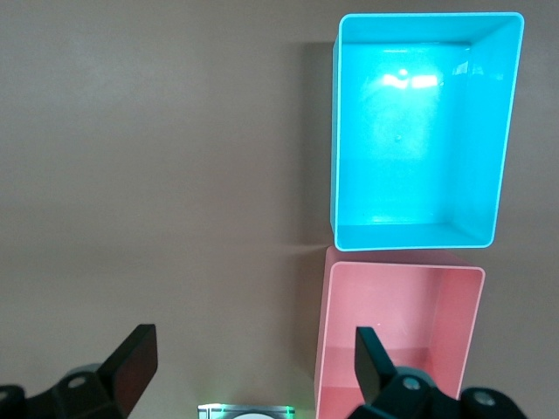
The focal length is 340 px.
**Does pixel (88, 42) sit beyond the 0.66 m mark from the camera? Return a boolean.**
false

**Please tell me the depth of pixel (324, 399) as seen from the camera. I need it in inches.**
Close to 23.7 in.

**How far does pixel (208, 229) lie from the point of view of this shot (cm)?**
It's roughly 55.5 cm from the lens.

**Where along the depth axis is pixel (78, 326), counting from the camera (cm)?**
Looks like 59.4 cm.

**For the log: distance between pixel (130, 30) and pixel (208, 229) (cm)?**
Just about 31.6 cm.

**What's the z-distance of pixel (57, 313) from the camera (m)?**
I'd say 0.588 m.

